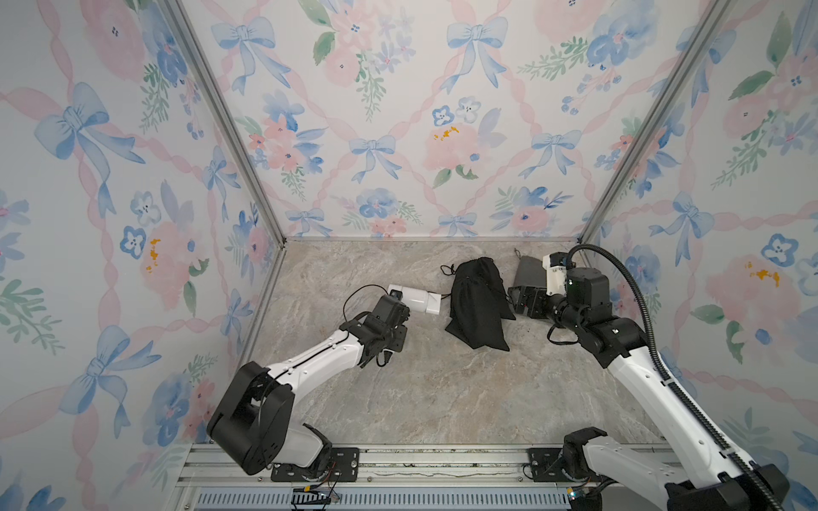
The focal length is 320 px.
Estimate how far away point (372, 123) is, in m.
0.921
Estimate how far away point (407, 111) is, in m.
0.903
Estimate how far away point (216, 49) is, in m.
0.770
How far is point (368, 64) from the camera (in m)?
0.809
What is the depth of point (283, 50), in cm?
78.5
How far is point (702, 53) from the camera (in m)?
0.753
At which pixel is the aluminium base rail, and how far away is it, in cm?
(353, 477), 74.2 cm
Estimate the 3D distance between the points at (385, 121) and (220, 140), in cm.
47.1
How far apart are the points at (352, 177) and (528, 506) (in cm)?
102.0
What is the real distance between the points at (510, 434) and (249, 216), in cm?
102.5
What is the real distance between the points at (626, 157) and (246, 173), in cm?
118.1
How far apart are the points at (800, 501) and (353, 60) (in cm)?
128.7
